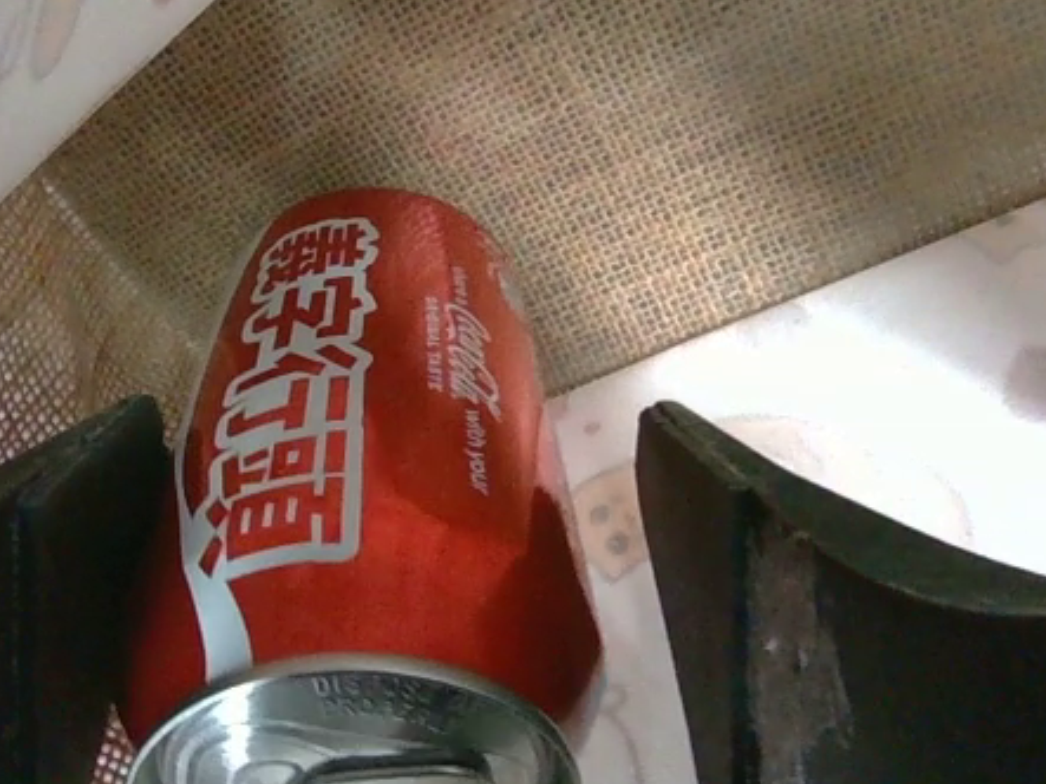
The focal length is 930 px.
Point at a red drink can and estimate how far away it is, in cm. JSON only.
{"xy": [364, 641], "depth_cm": 9.9}
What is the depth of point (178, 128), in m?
0.18
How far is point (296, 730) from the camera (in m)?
0.10
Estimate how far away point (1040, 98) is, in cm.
18.2
